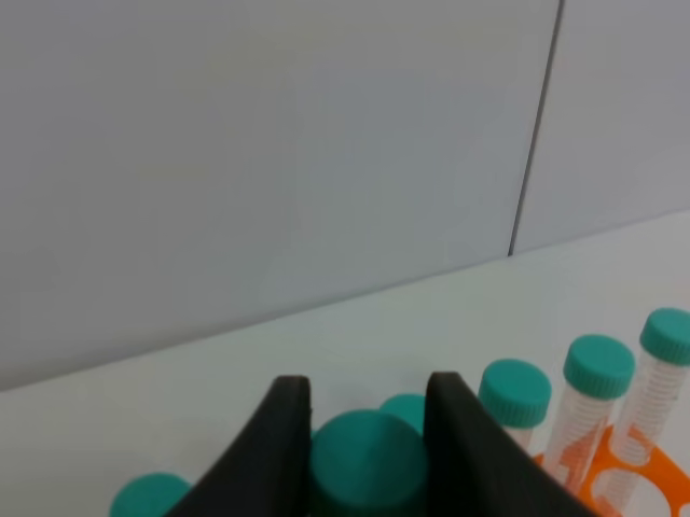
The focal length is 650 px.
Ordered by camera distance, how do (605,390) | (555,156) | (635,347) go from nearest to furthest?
(605,390) < (635,347) < (555,156)

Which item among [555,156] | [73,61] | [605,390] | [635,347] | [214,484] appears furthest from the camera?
[555,156]

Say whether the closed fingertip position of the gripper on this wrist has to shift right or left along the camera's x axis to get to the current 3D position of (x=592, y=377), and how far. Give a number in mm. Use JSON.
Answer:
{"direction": "right", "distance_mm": 73}

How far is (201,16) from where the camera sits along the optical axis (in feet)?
0.960

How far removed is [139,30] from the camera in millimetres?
284

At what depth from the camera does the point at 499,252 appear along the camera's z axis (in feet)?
1.559

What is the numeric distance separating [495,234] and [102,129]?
0.895 feet

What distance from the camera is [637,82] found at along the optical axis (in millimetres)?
450

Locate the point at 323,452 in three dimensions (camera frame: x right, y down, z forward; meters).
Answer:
(-0.004, 0.031, 0.107)

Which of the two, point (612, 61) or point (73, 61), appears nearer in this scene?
point (73, 61)

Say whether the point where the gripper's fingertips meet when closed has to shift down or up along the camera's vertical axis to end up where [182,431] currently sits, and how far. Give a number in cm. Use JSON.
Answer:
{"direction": "down", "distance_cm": 5.3}

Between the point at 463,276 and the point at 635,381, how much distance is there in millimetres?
216

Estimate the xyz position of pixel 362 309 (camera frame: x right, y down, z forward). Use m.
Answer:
(0.007, 0.030, 0.417)

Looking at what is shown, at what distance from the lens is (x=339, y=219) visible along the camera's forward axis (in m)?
0.389

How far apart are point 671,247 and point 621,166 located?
0.252ft

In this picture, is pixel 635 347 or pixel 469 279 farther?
pixel 469 279

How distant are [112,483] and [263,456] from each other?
0.234 m

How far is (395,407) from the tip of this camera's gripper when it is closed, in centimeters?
6.7

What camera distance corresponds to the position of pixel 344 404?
345 mm

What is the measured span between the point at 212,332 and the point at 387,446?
295 millimetres

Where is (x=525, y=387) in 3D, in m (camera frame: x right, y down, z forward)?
(0.053, 0.038, 0.200)

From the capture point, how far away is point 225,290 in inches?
14.83

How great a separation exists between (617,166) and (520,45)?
0.496ft

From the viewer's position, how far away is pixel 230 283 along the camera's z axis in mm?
376

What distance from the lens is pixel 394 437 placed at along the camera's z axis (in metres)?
0.110

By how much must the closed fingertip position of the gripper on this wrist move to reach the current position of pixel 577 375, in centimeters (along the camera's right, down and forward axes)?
(7.0, 0.6, 8.9)

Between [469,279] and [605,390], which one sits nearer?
[605,390]
